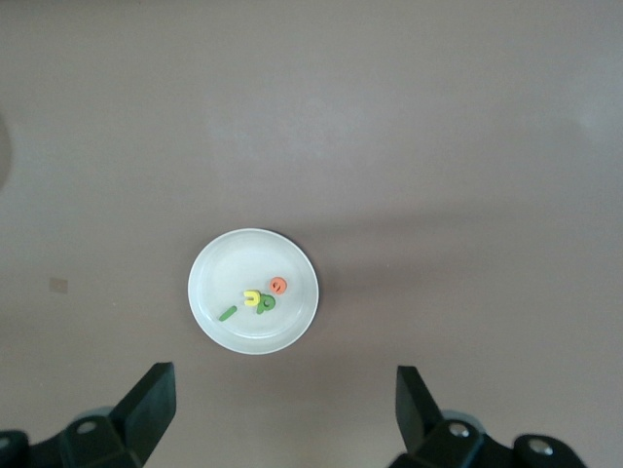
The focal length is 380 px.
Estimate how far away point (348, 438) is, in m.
0.63
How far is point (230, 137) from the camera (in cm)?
55.7
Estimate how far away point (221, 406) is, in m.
0.63
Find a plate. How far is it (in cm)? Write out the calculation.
Position in the image: (254, 292)
Edges: (188, 278), (316, 304)
Apparent size = sqrt((316 - 188)^2 + (304 - 278)^2) = 131 px
Physical size: about 19.8 cm
Depth = focal length * physical size / apparent size = 380 * 19.8 / 131 = 57.4 cm
